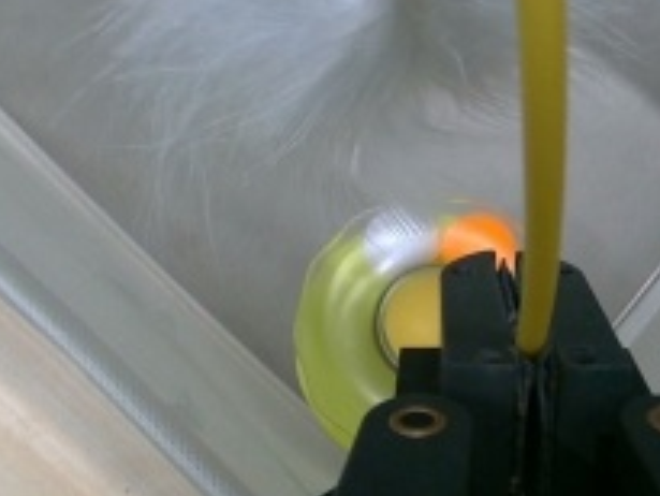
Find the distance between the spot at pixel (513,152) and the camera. Approximately 32.7 centimeters
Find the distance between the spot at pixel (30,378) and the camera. Approximately 33.8 centimeters
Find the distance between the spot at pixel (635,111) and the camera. Approximately 32.3 centimeters
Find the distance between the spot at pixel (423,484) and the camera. Approximately 6.3 centimeters
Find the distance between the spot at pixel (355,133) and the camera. Approximately 33.6 centimeters
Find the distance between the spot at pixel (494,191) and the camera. Approximately 32.4 centimeters
